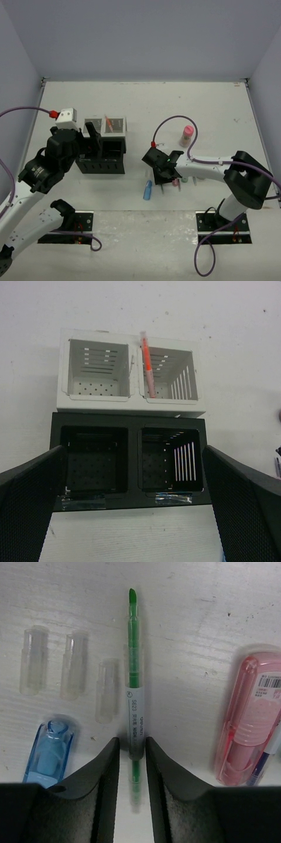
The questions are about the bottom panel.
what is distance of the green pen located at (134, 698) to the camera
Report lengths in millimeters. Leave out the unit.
130
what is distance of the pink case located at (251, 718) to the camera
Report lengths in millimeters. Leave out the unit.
127
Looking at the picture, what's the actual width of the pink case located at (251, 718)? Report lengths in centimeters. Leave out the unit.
2.6
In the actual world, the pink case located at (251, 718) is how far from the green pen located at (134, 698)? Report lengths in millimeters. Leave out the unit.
62
